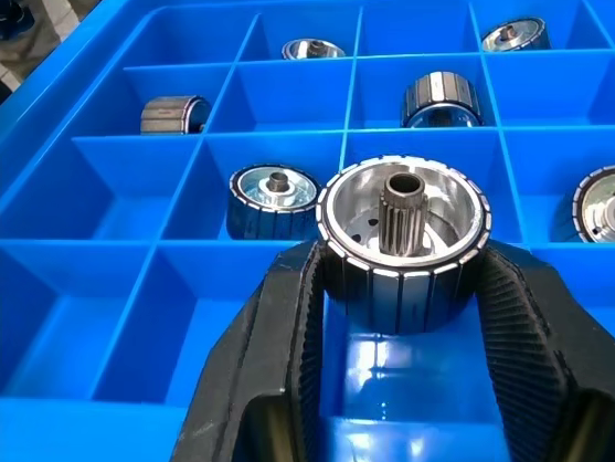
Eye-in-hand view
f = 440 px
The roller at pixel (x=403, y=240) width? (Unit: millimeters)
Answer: around 32 mm
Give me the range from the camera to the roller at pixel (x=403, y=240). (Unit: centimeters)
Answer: around 8.9 cm
